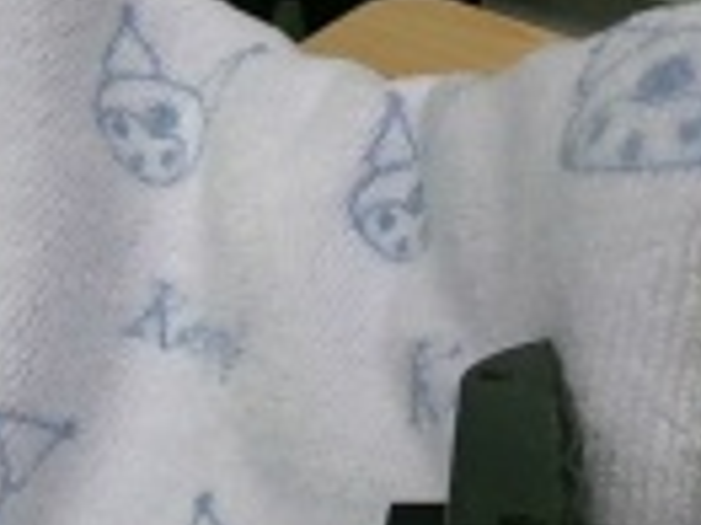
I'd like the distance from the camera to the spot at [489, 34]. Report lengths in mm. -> 484 mm
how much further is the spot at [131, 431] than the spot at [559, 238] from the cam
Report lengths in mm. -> 40 mm
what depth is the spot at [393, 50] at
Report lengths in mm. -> 485 mm
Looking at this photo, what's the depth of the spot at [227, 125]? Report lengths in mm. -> 156 mm
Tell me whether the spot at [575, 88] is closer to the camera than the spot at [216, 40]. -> yes
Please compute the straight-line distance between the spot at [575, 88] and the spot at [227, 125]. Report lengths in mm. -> 66 mm
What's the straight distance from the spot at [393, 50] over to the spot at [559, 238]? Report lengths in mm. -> 398 mm
